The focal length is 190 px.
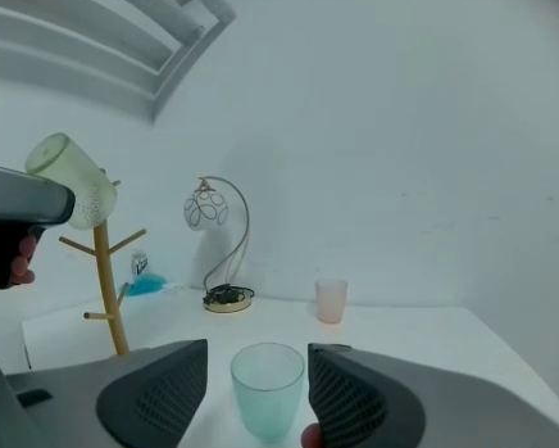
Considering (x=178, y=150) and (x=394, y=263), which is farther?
(x=178, y=150)

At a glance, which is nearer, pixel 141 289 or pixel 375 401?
pixel 375 401

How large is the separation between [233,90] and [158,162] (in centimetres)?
47.0

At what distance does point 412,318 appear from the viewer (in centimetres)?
40.9

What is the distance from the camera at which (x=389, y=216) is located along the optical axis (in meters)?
0.508

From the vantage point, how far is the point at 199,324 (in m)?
0.427

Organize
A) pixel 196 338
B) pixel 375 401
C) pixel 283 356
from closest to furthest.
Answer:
pixel 375 401, pixel 283 356, pixel 196 338

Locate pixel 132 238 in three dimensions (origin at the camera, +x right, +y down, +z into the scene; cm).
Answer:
(-20.2, 1.5, 22.3)

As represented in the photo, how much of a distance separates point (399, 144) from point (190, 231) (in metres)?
0.770

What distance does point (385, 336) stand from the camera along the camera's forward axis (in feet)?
1.141

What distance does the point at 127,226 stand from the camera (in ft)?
2.236

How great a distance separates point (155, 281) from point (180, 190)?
1.313 feet

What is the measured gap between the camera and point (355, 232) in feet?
1.761

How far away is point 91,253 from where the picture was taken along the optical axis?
0.197 metres

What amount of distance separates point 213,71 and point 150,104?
1.321 feet

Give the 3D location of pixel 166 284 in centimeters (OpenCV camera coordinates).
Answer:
(-48.2, 25.2, 71.1)

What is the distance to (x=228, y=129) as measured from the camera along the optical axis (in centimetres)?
67.0

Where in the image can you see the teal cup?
[267, 389]
